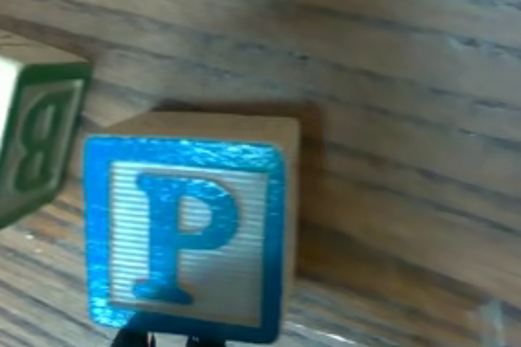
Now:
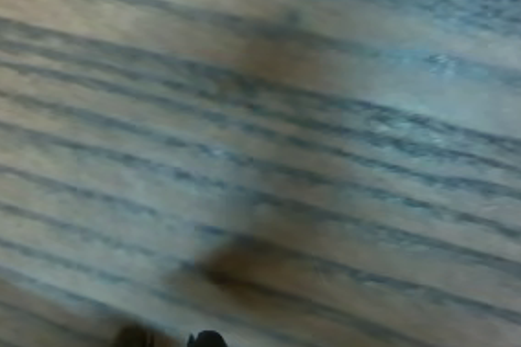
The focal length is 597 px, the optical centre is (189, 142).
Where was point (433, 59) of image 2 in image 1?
out of view
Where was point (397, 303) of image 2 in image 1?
out of view
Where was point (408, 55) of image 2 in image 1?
out of view
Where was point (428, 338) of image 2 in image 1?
out of view
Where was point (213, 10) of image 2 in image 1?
out of view
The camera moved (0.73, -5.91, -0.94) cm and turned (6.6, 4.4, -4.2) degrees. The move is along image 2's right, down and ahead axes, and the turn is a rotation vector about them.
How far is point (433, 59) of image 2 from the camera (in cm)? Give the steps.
Match in image 1: out of view, so can't triangulate
Depth ≈ 11.2 cm
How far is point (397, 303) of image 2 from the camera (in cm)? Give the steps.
Match in image 1: out of view, so can't triangulate
Depth ≈ 11.4 cm
